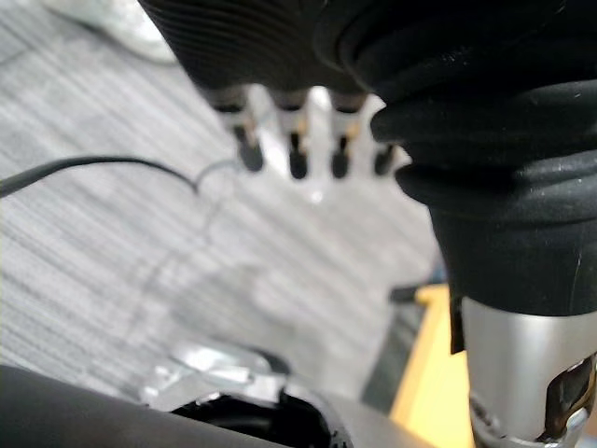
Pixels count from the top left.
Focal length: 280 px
Q1. Which one is more in the foreground, the floor seen at (113, 262) or the surface at (412, 86)?
[a] the floor seen at (113, 262)
[b] the surface at (412, 86)
A1. b

Q2. Depth of the surface at (82, 120) from the viewer?
[a] 1094 mm
[b] 360 mm
[c] 755 mm
[d] 521 mm
A2. d

Q3. Depth-wise, which is further back, the surface at (460, 274) or the surface at (106, 282)?
[a] the surface at (460, 274)
[b] the surface at (106, 282)
A3. b

Q4. Give me the range from the camera to the surface at (430, 208).
[a] 41 mm
[b] 68 mm
A4. b

Q5. what is distance of the surface at (242, 58) to the camera
[a] 681 mm
[b] 164 mm
[c] 334 mm
[d] 80 mm
A5. d

Q6. Find out if the surface at (420, 271) is farther than 1000 mm from the camera
[a] No
[b] Yes
A6. a

Q7. Roughly how far is the floor seen at (113, 262) from the surface at (420, 271) in the actual scene?
[a] 1517 mm
[b] 349 mm
[c] 728 mm
[d] 168 mm
A7. c

